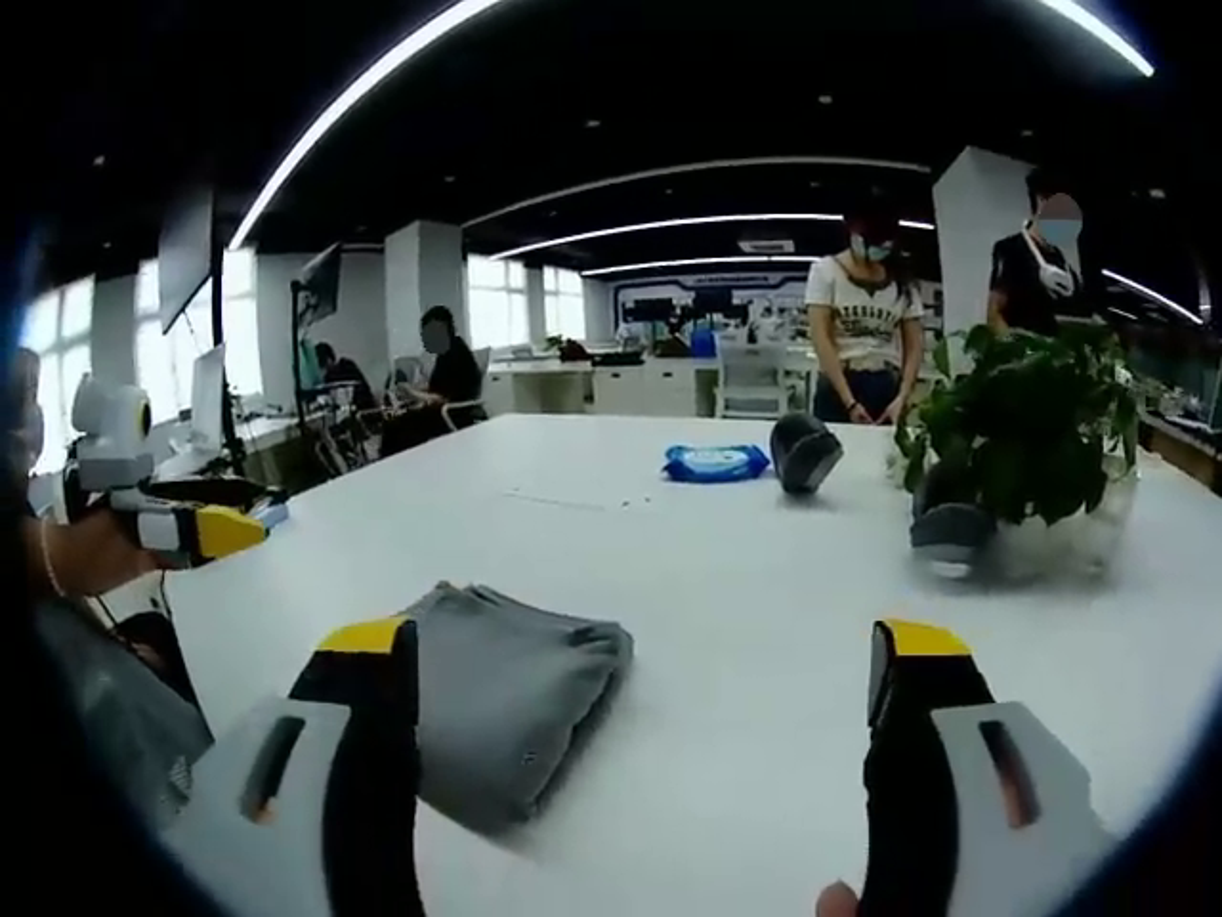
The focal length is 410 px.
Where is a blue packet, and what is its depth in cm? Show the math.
Pixel: (690, 463)
Edges: (667, 464), (768, 464)
Size in the image = 768 - 667 = 101 px
Real size: about 17.3 cm
Distance from the camera = focal length * real size / size in the image = 410 * 17.3 / 101 = 70.2 cm
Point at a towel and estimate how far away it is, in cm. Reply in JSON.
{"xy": [520, 677], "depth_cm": 23.1}
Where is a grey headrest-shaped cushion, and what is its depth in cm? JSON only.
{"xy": [808, 449], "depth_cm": 52.9}
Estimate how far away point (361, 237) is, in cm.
396.7
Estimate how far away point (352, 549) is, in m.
0.45
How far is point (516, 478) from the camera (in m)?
0.72
